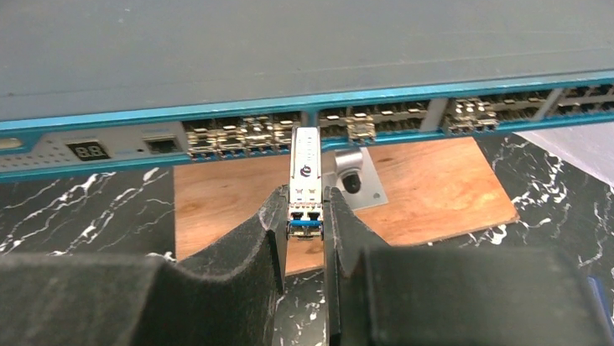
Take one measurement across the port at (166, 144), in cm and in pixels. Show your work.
Real size ≈ 1.5 cm
Edge pixels: (148, 146), (177, 144)
Size in pixels = sqrt((177 - 148)^2 + (146 - 144)^2) = 29 px
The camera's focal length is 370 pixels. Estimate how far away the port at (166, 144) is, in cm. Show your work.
Distance = focal length * real size / size in pixels = 370 * 1.5 / 29 = 19.1 cm
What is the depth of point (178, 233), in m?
0.44
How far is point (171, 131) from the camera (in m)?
0.18
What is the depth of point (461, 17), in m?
0.21
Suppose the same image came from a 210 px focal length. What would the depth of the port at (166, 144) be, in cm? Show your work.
Distance = focal length * real size / size in pixels = 210 * 1.5 / 29 = 10.9 cm
